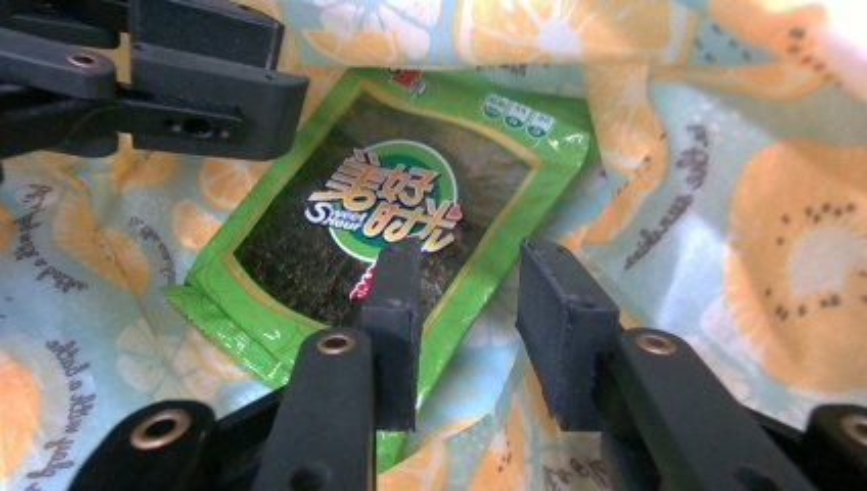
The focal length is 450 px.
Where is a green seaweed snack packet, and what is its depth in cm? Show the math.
Pixel: (438, 158)
Edges: (269, 384), (477, 75)
Span in pixels = sqrt((477 - 269)^2 + (384 - 75)^2) = 372 px
True span: about 13.7 cm
Depth = focal length * true span / span in pixels = 450 * 13.7 / 372 = 16.6 cm
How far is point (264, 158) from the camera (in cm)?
11.2
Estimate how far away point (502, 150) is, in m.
0.164
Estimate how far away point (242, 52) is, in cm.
13.5
